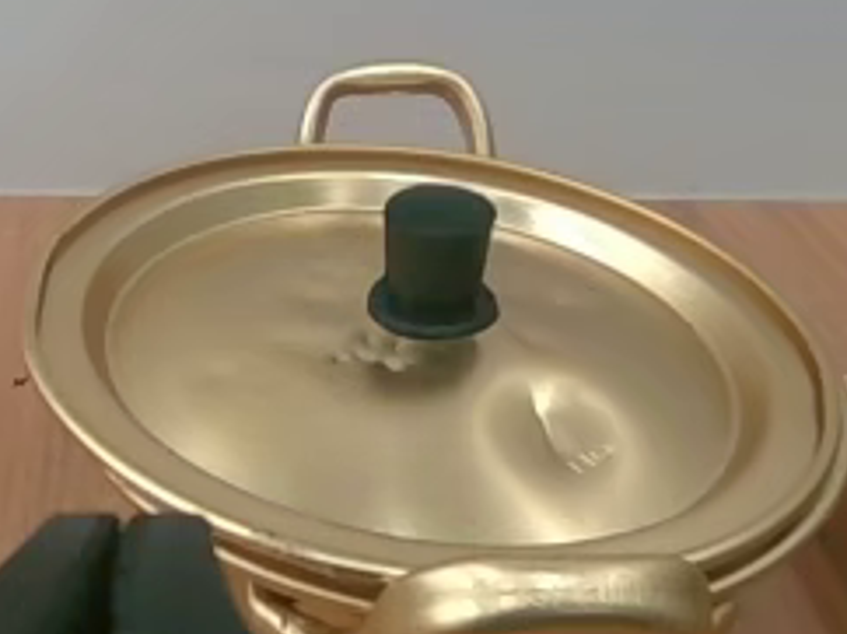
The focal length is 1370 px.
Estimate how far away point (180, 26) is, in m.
0.46
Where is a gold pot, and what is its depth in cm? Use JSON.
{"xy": [495, 432], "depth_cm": 26.0}
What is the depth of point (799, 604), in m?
0.32
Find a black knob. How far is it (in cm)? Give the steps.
Location: (432, 299)
Edge pixels: (432, 187), (432, 338)
Size in the image = 338 − 187 = 151 px
Actual size ≈ 3.2 cm
Depth = focal length × actual size / size in the image = 1370 × 3.2 / 151 = 29.0 cm
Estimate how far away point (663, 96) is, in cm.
48.6
